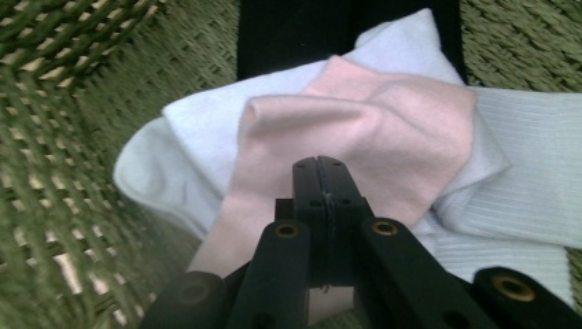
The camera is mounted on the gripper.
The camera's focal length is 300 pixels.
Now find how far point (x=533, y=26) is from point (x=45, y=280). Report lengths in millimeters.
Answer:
Roughly 235 millimeters in a straight line.
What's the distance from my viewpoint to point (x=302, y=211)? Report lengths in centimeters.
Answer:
8.0 centimeters or so.
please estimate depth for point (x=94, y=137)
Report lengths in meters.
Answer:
Point (x=94, y=137) sits about 0.184 meters away.
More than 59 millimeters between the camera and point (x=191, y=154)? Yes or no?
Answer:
Yes
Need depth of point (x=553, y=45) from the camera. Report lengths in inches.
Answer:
Approximately 5.7 inches.
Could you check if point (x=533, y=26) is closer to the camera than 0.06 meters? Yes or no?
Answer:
No
